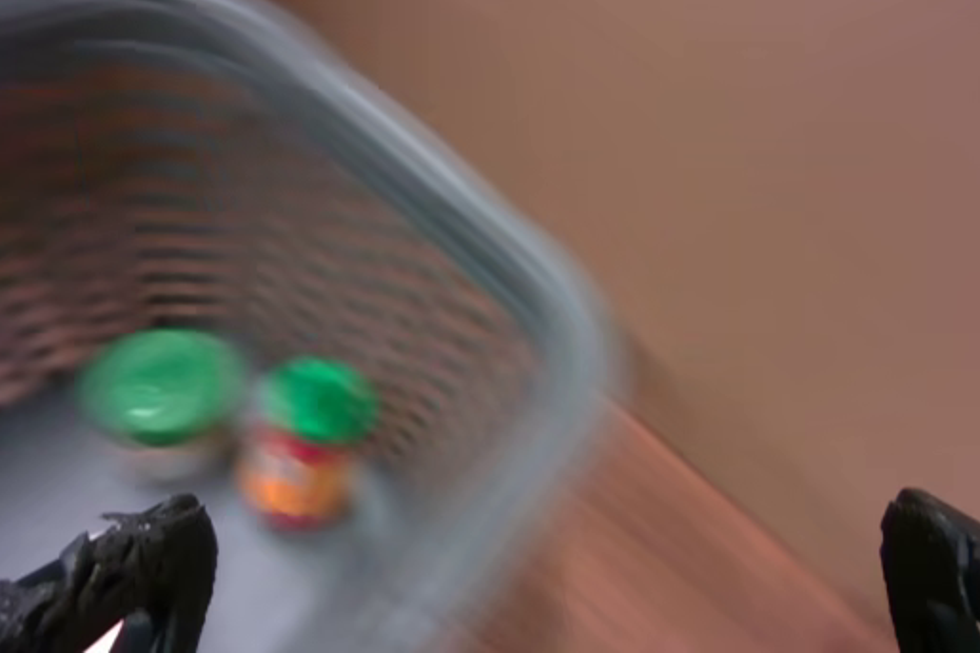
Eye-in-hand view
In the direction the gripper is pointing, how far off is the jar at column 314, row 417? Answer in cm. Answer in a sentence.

Ignoring sideways offset, the jar at column 314, row 417 is ahead of the fingertips along the gripper's axis by 17.5 cm.

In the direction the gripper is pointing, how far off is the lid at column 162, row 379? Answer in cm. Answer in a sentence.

Ignoring sideways offset, the lid at column 162, row 379 is ahead of the fingertips along the gripper's axis by 21.8 cm.

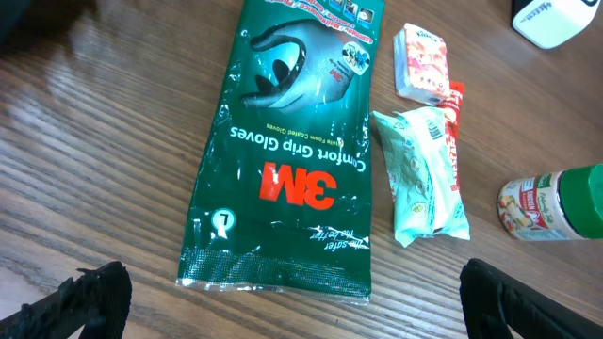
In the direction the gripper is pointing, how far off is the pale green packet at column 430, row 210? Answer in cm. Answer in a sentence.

Ignoring sideways offset, the pale green packet at column 430, row 210 is ahead of the fingertips along the gripper's axis by 13.5 cm.

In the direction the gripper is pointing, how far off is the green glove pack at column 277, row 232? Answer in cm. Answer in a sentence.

Ignoring sideways offset, the green glove pack is ahead of the fingertips along the gripper's axis by 10.4 cm.

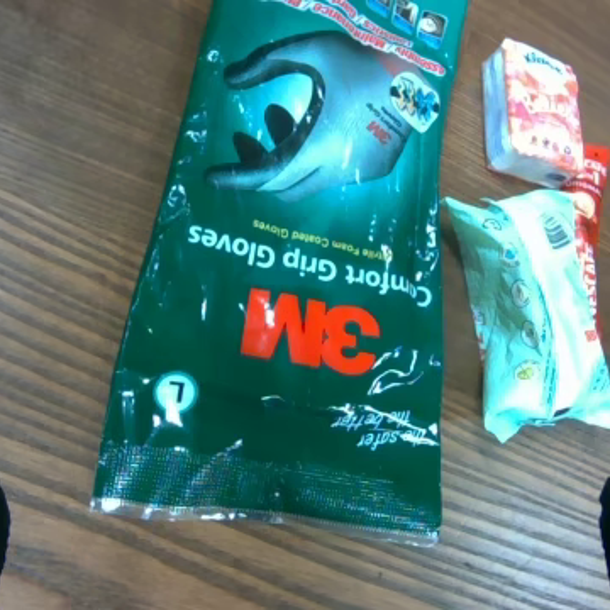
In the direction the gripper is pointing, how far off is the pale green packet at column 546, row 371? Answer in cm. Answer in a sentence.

Ignoring sideways offset, the pale green packet at column 546, row 371 is ahead of the fingertips along the gripper's axis by 13.6 cm.

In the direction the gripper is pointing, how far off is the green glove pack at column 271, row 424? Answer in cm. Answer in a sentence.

Ignoring sideways offset, the green glove pack is ahead of the fingertips along the gripper's axis by 10.3 cm.

